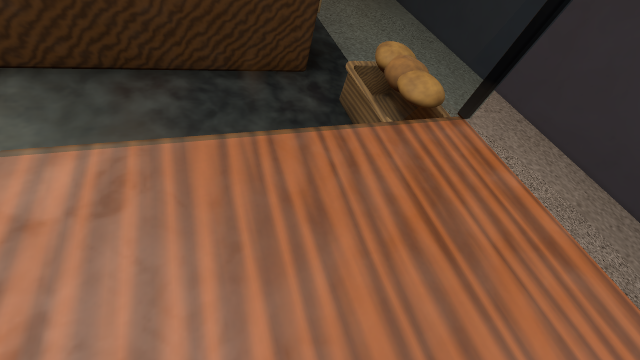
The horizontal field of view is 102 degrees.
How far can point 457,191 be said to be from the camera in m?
0.28

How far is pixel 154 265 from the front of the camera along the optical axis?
0.554 feet

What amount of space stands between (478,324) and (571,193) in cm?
288.3

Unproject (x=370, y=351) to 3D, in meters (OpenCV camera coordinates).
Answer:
(0.032, 0.110, 0.168)

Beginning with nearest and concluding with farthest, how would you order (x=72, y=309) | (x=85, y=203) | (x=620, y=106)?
(x=72, y=309) → (x=85, y=203) → (x=620, y=106)

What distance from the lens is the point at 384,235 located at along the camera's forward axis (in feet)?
0.73

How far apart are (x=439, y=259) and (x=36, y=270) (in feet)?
0.90

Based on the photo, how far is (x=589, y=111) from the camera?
7.861ft

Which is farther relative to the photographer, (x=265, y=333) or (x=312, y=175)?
(x=312, y=175)

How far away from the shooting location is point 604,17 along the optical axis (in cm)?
222.5

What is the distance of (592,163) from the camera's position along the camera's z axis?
95.63 inches

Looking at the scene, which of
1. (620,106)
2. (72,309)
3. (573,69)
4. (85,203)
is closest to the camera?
(72,309)

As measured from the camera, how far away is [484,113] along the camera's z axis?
8.965ft

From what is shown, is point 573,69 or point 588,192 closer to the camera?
point 588,192

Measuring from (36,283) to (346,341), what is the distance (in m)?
0.18

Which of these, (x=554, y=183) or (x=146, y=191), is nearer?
(x=146, y=191)

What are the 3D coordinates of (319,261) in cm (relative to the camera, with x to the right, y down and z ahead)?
(0.0, 6.1, 19.6)

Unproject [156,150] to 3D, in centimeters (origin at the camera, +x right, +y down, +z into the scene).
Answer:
(-13.8, -2.5, 22.1)

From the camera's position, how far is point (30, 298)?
0.14m

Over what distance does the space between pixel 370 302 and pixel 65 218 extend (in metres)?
0.21

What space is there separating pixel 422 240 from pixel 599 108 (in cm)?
326.7

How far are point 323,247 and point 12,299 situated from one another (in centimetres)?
18.2

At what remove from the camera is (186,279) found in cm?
16.8
